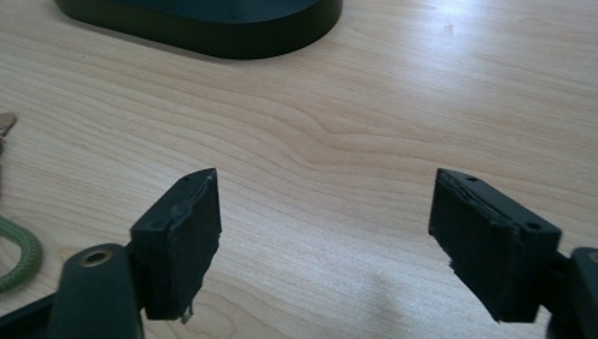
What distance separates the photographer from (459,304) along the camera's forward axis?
0.134 meters

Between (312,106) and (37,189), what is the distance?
172 millimetres

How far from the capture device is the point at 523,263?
0.217ft

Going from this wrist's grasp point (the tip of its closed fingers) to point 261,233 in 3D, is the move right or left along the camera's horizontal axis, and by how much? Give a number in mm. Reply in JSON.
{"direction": "left", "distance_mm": 28}

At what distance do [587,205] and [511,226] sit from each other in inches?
5.27

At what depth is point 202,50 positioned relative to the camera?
23.5cm

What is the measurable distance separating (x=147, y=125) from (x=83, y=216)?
0.222 feet

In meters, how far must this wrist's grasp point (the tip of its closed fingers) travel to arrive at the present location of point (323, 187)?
0.057

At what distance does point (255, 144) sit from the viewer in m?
0.188

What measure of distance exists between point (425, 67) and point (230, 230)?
0.174 m

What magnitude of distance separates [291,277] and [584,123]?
0.645 ft

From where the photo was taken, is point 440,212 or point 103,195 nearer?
point 440,212

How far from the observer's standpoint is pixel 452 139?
0.598ft

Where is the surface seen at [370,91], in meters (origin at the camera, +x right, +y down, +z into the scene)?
(0.049, -0.053, 0.208)

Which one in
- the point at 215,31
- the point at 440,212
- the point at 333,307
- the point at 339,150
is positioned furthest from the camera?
the point at 215,31

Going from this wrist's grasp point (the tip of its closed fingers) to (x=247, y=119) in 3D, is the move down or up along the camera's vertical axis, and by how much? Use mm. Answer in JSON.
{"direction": "up", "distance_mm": 39}

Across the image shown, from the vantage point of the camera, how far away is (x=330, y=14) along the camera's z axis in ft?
0.782

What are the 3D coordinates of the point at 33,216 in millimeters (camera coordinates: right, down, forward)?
(-147, 26, 169)

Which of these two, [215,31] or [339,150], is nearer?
[339,150]

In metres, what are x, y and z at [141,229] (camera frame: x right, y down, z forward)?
(-0.033, 0.013, 0.064)

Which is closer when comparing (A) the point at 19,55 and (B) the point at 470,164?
(B) the point at 470,164

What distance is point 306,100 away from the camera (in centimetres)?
20.6

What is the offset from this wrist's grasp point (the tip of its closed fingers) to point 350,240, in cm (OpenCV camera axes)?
(1.7, 2.9, 3.9)

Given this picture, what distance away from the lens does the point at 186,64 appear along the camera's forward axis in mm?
234

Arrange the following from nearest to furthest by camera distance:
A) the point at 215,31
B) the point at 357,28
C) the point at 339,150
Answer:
the point at 339,150 < the point at 215,31 < the point at 357,28

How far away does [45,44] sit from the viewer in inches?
10.20

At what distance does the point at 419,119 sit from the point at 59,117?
0.792ft
